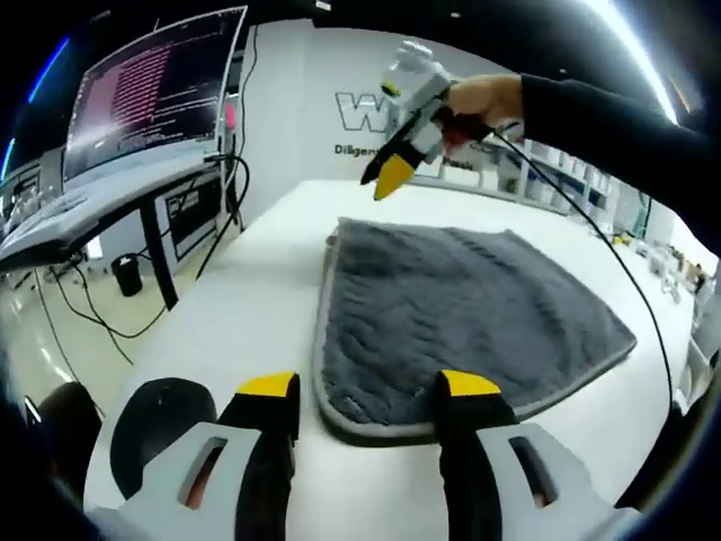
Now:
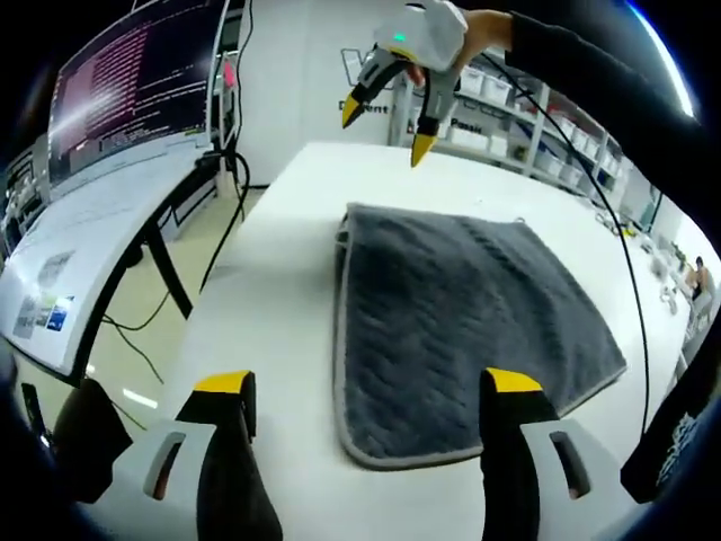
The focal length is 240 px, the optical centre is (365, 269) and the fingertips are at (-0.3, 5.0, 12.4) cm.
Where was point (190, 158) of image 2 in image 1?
[199, 158]
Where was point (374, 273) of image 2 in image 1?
[360, 266]
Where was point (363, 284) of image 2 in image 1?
[349, 272]
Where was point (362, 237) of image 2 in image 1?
[350, 239]
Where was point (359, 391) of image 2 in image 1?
[341, 356]
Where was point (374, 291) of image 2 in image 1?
[360, 277]
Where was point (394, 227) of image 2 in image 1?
[382, 233]
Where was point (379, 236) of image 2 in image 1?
[366, 239]
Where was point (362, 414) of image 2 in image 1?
[342, 374]
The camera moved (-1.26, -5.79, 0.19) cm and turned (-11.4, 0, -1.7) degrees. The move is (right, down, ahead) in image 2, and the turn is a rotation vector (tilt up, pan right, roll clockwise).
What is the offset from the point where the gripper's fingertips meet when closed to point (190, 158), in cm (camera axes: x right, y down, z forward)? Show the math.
Same point in image 1: (199, 158)
Lens distortion: too large to triangulate
Estimated depth ≈ 15.9 cm
Right of the camera ≈ -16.1 cm
Down from the camera ≈ -10.2 cm
From the fingertips = (right, down, depth) - fingertips = (-16.1, -10.2, 15.9) - (-0.3, 5.0, 12.4) = (-15.8, -15.2, 3.5) cm
Would closing now pinch that exact spot? no
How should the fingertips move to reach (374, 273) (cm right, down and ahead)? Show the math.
Same point in image 1: (360, 266)
Lens distortion: small
With the camera's turn undone = (360, 266) rotated by (11.4, 0, 1.7) degrees = (361, 217)
Parallax in y = 217 - 273 = -56 px
Pixels from centre = 217 - 269 = -52 px
Depth = (focal length · move down - pixels from centre · move ahead) / parallax = (240 · (-5.79) - (-52) · 0.19) / (-56) = (-1389.6 - (-9.88)) / (-56) = -1379.72 / (-56) = 24.6 cm
Right of the camera = (x - centre x) · depth / focal length = (374 - 365) · 24.6 / 240 = 0.9 cm
Down from the camera = (y - centre y) · depth / focal length = (273 - 269) · 24.6 / 240 = 0.4 cm
From the fingertips = (right, down, depth) - fingertips = (0.9, 0.4, 24.6) - (-0.3, 5.0, 12.4) = (1.2, -4.6, 12.2) cm
Would closing now pinch that exact spot? no
